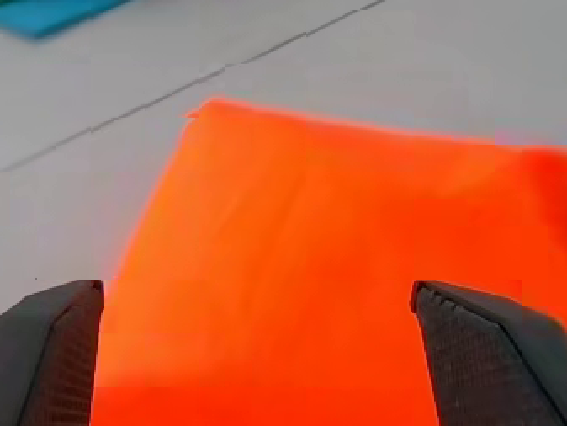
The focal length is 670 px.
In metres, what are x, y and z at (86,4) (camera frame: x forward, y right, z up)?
(0.406, -0.121, 0.129)

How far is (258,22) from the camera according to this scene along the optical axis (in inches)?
14.50

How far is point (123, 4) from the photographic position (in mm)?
408

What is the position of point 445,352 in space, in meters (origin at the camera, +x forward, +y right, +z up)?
(0.097, 0.023, -0.020)

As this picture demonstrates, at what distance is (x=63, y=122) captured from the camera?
0.305 meters

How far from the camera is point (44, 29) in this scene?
0.385 m

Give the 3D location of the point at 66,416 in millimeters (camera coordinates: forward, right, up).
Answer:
(75, -26, -24)

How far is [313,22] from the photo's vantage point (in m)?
0.361

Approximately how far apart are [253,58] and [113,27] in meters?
0.100

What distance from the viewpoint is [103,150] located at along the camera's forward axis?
0.925ft

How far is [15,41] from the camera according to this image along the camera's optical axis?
0.382 meters

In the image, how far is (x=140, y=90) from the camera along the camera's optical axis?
321 millimetres

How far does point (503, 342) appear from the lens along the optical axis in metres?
0.079
